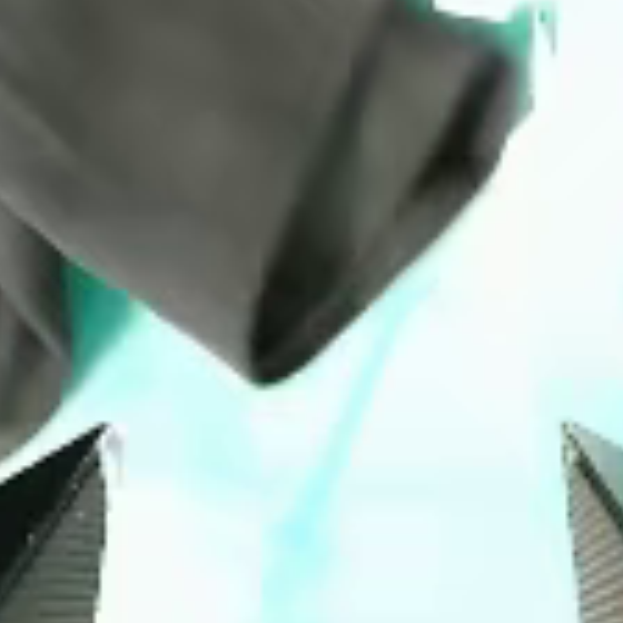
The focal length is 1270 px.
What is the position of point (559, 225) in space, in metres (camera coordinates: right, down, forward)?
(0.044, -0.016, 0.230)

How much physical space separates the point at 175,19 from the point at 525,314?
0.086 m

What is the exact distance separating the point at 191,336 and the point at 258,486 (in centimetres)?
5.6

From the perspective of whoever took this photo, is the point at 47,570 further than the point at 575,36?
No

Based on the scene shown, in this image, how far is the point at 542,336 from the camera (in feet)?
0.802

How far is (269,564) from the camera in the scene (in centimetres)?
31.4

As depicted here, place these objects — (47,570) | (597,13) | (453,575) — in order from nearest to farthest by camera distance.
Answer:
(47,570) → (597,13) → (453,575)

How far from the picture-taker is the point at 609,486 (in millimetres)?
142

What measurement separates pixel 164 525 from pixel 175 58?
134mm

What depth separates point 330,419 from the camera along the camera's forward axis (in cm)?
27.8

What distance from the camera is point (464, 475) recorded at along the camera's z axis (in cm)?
27.2

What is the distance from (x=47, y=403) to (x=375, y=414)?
7.9 centimetres

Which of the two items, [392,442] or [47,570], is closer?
[47,570]

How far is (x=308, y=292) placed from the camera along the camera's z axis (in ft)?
0.832

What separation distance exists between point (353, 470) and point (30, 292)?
0.081 m

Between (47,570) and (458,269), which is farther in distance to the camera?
(458,269)

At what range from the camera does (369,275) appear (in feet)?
0.818

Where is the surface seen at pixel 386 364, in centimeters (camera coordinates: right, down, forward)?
(1.5, 1.1, 26.3)

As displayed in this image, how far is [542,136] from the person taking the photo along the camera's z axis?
0.222 meters

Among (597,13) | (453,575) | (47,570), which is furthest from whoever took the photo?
(453,575)

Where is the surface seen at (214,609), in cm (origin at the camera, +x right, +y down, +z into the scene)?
(-2.5, 7.7, 33.3)

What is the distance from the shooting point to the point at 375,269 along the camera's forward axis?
9.74 inches

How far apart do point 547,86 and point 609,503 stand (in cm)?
9.5
